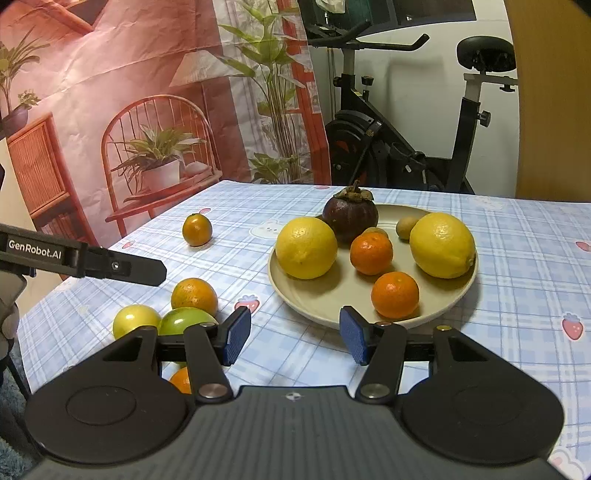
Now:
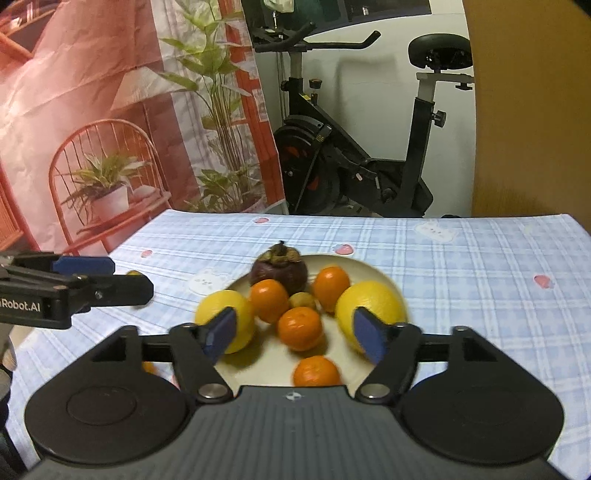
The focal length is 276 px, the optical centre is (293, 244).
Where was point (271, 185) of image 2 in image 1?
[319, 176]
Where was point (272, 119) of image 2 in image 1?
[323, 113]
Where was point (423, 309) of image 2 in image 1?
[483, 255]
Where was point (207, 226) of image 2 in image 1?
[268, 190]
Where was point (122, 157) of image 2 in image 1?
[178, 132]
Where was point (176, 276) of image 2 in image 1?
[238, 225]
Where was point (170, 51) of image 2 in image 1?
[229, 38]
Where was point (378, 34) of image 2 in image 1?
[426, 37]
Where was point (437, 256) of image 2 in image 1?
[490, 219]
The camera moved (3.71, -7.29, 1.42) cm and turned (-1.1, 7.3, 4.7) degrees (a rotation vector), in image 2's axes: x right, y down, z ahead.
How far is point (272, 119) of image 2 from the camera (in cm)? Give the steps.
In image 1: (323, 113)
Lens distortion: too large to triangulate
Estimated depth ≈ 133.5 cm
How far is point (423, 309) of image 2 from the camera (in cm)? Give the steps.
In image 1: (483, 255)
Lens distortion: too large to triangulate
Estimated depth ≈ 24.6 cm
